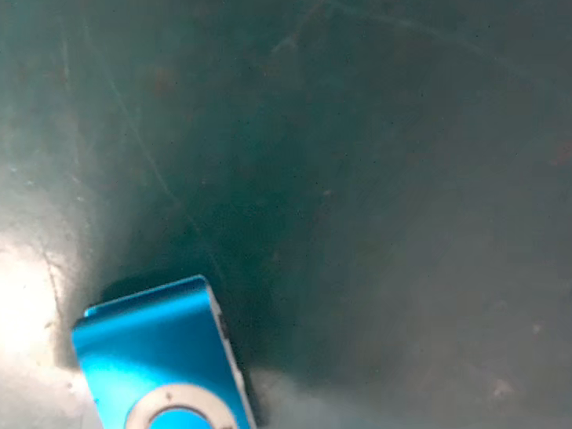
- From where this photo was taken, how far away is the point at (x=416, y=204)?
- 10.9 cm
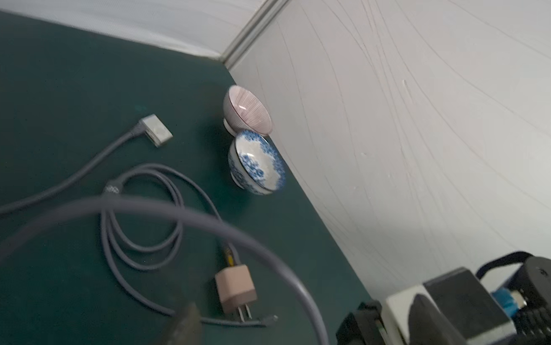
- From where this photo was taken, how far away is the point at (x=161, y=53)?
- 54.3 cm
